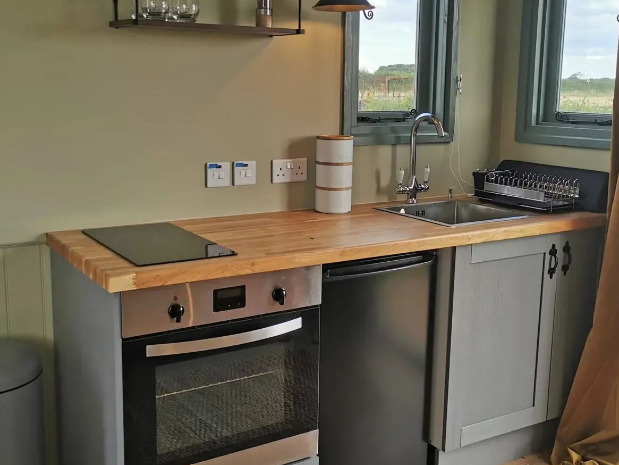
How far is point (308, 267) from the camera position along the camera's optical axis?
2.19m

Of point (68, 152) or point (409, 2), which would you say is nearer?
point (68, 152)

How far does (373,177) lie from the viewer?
10.1ft

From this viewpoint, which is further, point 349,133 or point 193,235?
point 349,133

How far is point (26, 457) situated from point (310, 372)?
0.86 meters

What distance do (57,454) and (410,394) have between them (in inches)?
48.6

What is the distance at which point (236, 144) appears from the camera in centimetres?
268

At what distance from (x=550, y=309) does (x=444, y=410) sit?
590mm

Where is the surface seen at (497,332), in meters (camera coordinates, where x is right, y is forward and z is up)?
(0.68, 2.66, -0.36)

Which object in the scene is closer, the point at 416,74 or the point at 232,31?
the point at 232,31

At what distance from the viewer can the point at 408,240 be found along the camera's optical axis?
237 centimetres

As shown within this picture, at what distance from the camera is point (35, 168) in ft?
7.55

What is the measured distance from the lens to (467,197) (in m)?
3.27

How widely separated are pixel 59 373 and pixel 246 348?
73 centimetres

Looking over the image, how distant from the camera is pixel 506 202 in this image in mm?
3023

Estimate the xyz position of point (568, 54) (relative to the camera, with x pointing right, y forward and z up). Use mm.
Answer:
(1144, 3199, 786)

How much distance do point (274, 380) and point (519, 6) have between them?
2094mm

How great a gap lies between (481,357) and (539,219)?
561 millimetres

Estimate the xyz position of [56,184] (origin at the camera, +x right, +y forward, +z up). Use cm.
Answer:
(-82, 234, 15)

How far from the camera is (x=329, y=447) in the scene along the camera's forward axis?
94.7 inches

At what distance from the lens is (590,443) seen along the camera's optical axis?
281 cm
